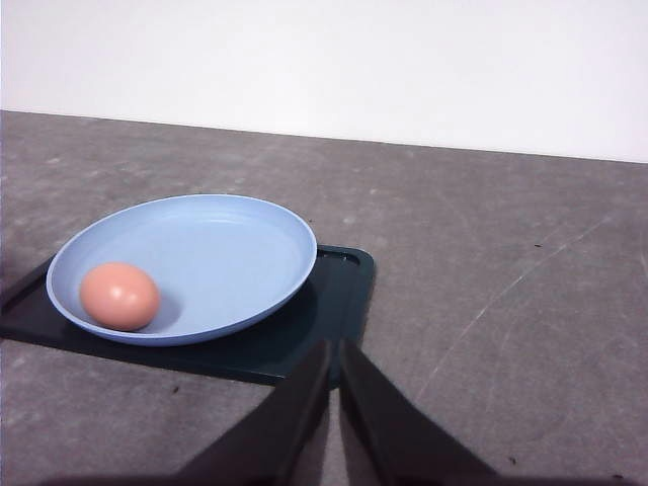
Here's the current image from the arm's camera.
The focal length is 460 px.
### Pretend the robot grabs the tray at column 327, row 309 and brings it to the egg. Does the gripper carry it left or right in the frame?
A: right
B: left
B

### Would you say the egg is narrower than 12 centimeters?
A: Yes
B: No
A

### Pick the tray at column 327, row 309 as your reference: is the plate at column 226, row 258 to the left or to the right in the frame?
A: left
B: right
A

